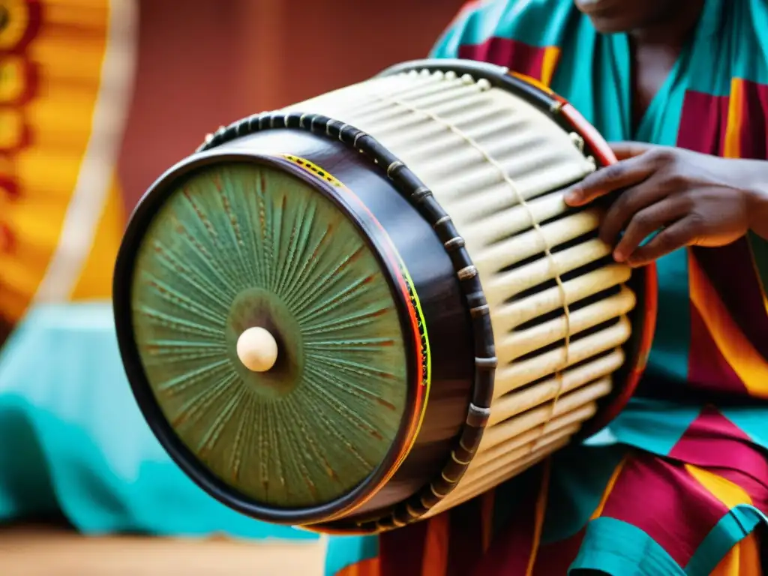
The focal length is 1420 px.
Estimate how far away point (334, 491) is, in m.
1.151
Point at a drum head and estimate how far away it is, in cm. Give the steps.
Position in the image: (265, 332)
Opposite edges: (194, 169), (336, 499)
Size in the image = √((336 − 194)² + (499 − 169)²) = 359 px
Actual size ≈ 29.1 cm
Distance from the camera = focal length × actual size ÷ size in the image = 1420 × 29.1 ÷ 359 = 115.1 cm
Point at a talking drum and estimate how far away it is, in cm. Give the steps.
Position in the image: (379, 298)
Opposite edges: (130, 379), (595, 229)
Size in the image = √((595 − 130)² + (379 − 229)²) = 489 px
Actual size ≈ 39.9 cm
Distance from the camera = focal length × actual size ÷ size in the image = 1420 × 39.9 ÷ 489 = 115.9 cm
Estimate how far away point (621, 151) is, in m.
1.268
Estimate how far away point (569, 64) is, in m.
1.423
